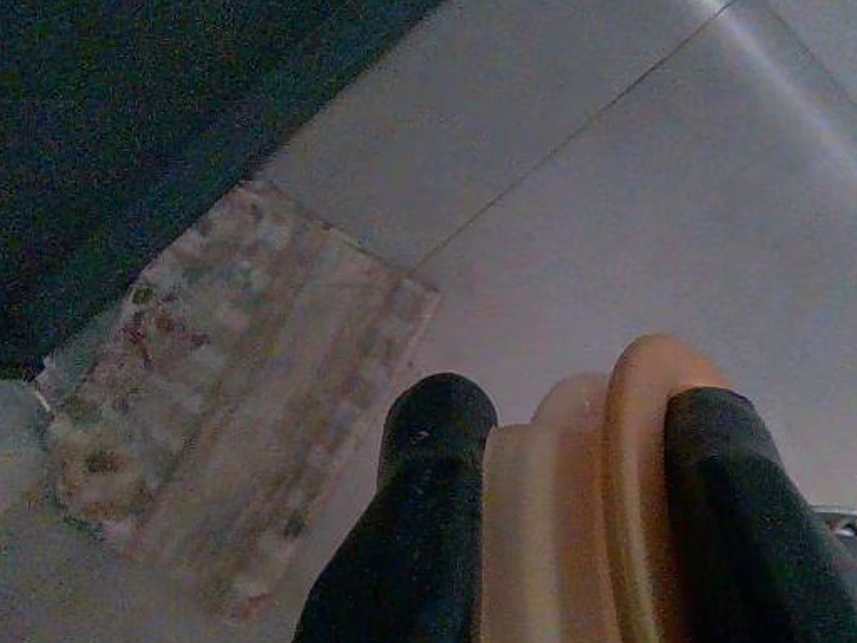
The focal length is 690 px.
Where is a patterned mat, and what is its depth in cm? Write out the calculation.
Position in the image: (233, 397)
Opposite edges: (117, 547), (324, 225)
Apparent size = sqrt((324 - 117)^2 + (547 - 225)^2) = 383 px
Physical size: about 42.3 cm
Depth = focal length * physical size / apparent size = 690 * 42.3 / 383 = 76.2 cm
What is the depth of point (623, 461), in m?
0.08
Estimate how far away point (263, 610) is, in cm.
73.9
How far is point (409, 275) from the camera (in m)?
0.71
